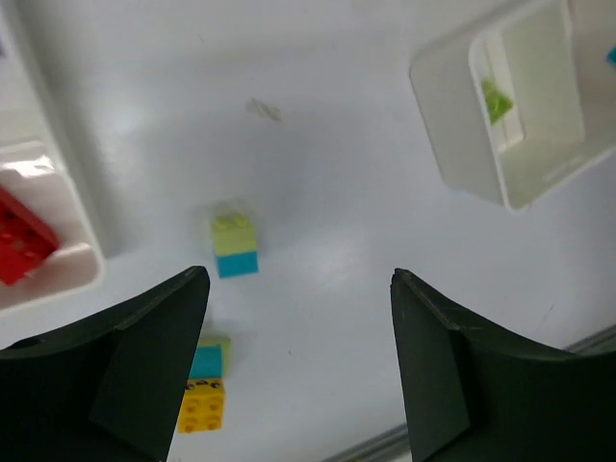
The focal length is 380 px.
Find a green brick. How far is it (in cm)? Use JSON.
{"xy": [234, 233], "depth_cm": 29.2}
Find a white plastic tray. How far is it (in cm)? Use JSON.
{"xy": [39, 172], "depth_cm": 26.2}
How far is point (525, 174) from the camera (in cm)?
34.5
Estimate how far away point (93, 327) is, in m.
0.086
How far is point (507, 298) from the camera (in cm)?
46.2
